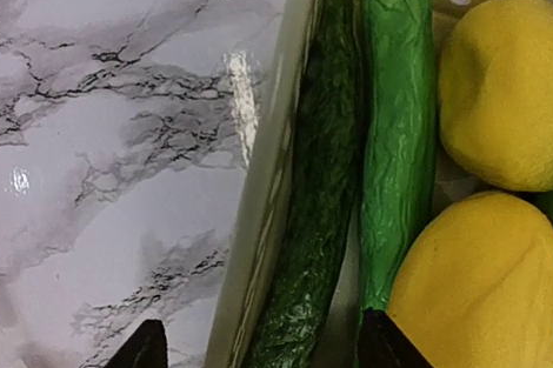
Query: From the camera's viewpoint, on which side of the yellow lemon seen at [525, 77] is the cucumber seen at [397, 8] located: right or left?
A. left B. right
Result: A.
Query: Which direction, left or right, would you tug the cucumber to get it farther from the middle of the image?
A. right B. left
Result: A.
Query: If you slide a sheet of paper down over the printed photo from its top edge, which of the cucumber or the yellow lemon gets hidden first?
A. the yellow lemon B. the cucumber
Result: B.
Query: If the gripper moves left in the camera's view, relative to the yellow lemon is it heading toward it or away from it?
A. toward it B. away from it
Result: B.
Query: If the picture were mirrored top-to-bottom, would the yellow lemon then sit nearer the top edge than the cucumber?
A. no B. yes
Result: B.
